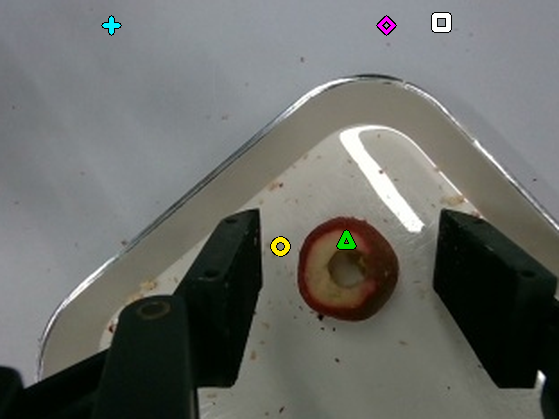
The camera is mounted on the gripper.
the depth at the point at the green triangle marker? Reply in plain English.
Approximately 10.6 centimetres.

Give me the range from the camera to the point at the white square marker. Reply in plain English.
12.9 centimetres, roughly.

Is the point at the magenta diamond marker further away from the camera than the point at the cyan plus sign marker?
no

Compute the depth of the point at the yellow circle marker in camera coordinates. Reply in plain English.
Somewhere near 12.9 centimetres.

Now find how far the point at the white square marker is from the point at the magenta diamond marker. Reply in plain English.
Roughly 1.9 centimetres in a straight line.

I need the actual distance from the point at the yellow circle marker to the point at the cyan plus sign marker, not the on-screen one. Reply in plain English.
My estimate is 11.4 centimetres.

